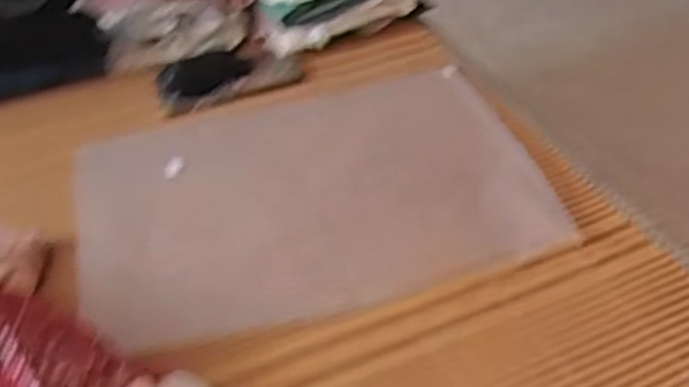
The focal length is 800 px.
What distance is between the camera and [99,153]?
0.874 metres

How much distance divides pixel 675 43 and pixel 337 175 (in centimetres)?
126.4

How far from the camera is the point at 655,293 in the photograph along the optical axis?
666 millimetres

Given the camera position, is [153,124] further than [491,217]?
Yes

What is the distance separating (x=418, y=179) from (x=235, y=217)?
0.187 metres

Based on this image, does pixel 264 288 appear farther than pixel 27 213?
No

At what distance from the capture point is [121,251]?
0.753m

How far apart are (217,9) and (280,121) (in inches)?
7.85

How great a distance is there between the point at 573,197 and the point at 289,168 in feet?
0.956

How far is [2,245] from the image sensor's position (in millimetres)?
749

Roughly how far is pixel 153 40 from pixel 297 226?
410 millimetres

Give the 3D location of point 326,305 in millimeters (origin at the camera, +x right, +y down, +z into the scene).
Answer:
(-14, 94, 684)

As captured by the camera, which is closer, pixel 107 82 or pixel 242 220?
pixel 242 220

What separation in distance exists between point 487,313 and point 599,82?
3.807ft

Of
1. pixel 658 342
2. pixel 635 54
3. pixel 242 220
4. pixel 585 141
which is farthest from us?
pixel 635 54

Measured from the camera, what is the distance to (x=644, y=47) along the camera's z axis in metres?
1.767

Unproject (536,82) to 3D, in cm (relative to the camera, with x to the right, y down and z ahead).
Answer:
(42.0, -24.3, 170.2)

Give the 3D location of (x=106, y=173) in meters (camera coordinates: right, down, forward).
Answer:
(-0.246, -0.022, 0.850)

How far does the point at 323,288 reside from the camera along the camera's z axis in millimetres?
700

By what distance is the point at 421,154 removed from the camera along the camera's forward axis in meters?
0.840

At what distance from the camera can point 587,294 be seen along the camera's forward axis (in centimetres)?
67.3

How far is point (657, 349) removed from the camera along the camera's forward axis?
62.4 cm

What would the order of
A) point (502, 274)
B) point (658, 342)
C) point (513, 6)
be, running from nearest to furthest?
point (658, 342), point (502, 274), point (513, 6)
